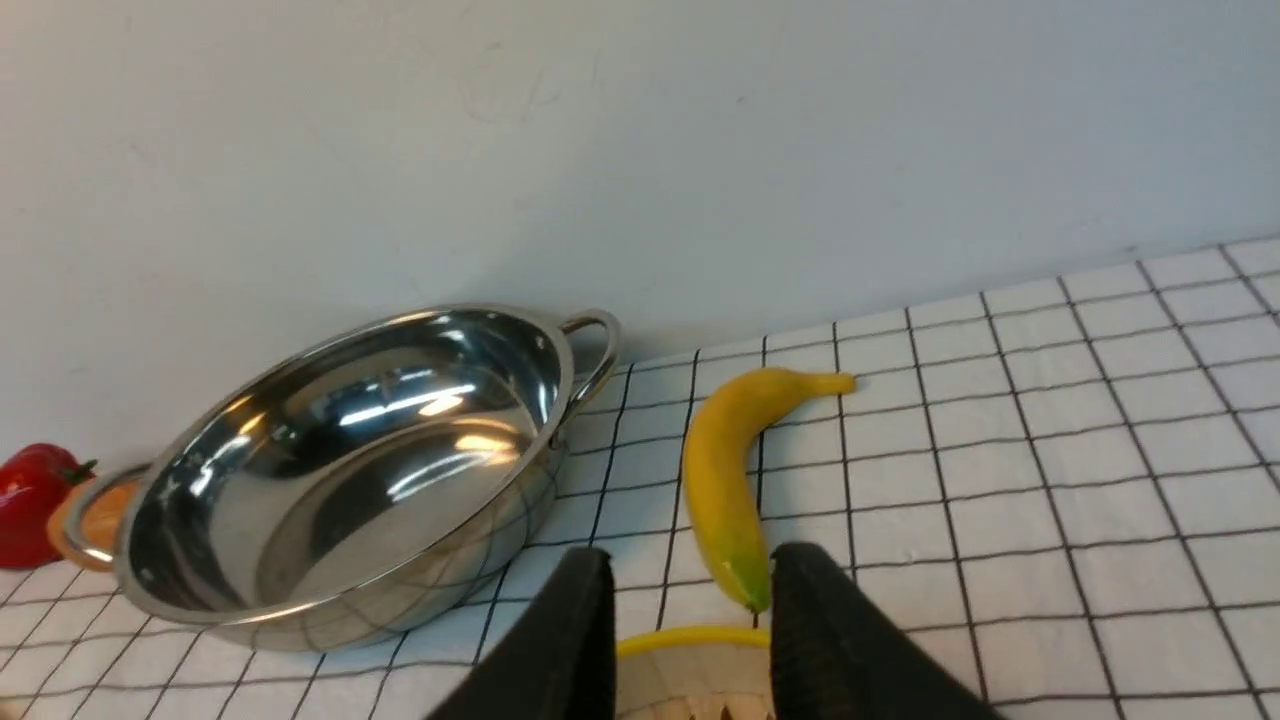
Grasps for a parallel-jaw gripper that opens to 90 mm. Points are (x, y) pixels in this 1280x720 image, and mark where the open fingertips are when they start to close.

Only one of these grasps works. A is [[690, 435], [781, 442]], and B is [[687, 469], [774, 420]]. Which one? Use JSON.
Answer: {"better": "A", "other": "finger_hits_object"}

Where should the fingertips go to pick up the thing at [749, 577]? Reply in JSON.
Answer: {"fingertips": [[673, 472], [774, 471]]}

